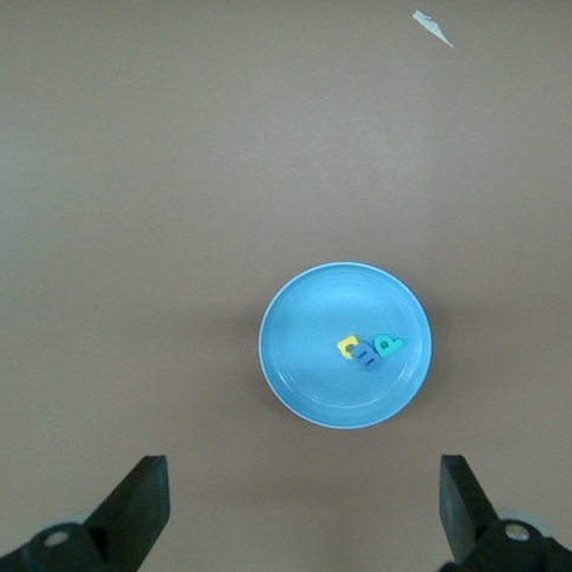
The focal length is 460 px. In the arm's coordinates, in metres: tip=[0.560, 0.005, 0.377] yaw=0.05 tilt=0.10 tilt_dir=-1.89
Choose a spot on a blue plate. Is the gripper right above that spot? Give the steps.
Blue plate: pixel (337, 300)
Going straight down, the gripper lands at: (338, 285)
Error right in the image ~ -0.001 m
Error up in the image ~ -0.019 m
Image right, in the arm's axes = (cos(yaw), sin(yaw)) = (cos(0.05), sin(0.05)) = (0.999, 0.050)
Image up, in the arm's axes = (-sin(yaw), cos(yaw)) = (-0.050, 0.999)
Move = error right * image right + error up * image up = -0.001 * (0.999, 0.050) + (-0.019) * (-0.050, 0.999) = (0.000, -0.019) m
Goal = tip + move = (0.560, 0.005) + (0.000, -0.019) = (0.560, -0.014) m
Length of the move = sqrt(0.000**2 + (-0.019)**2) = 0.019 m
Lined up (within 0.02 m)? 0.019 < 0.02, so yes
